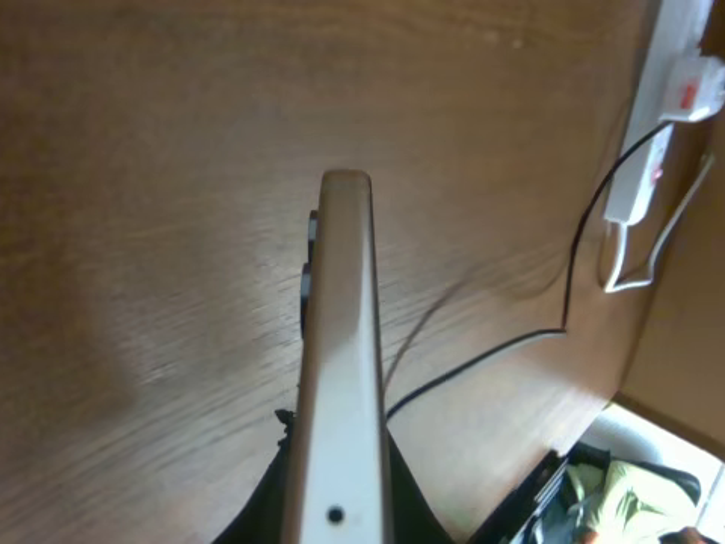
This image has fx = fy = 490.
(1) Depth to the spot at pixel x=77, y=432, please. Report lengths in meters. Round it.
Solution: That's 0.16 m.
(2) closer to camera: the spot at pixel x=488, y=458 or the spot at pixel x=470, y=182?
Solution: That would be the spot at pixel x=470, y=182.
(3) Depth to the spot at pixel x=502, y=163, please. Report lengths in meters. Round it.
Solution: The camera is 0.31 m from the spot at pixel x=502, y=163.
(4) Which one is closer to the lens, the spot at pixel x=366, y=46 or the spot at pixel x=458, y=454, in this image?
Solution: The spot at pixel x=366, y=46.
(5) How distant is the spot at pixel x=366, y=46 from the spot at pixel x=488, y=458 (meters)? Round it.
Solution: 0.40 m
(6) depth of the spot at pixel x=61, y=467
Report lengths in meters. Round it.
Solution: Maybe 0.16 m.
